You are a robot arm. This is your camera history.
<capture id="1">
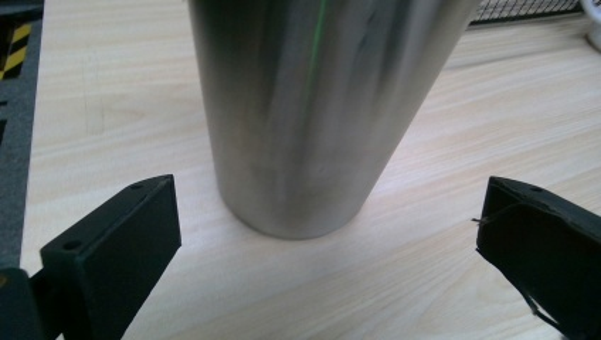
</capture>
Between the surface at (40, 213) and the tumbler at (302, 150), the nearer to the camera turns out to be the tumbler at (302, 150).
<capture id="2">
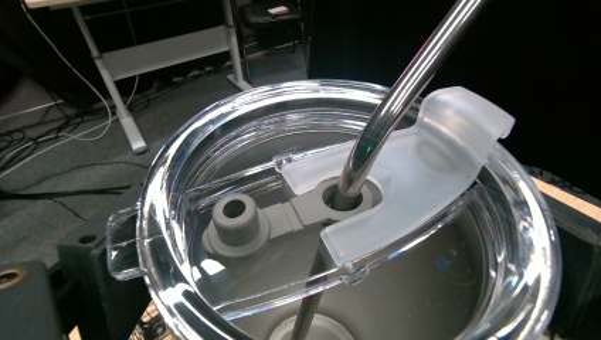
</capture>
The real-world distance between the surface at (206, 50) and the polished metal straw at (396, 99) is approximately 83in.
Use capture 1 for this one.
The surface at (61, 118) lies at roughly 7in from the camera.
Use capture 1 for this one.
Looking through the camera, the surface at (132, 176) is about 7in away.
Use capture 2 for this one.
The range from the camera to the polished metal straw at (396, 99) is 3in.
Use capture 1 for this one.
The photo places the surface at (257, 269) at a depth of 6in.
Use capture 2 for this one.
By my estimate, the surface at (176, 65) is 83in from the camera.
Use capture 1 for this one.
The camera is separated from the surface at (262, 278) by 6in.
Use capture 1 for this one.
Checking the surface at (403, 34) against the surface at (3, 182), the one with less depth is the surface at (403, 34).
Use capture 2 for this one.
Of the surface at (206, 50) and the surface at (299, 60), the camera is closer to the surface at (206, 50).
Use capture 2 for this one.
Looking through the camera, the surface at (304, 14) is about 77in away.
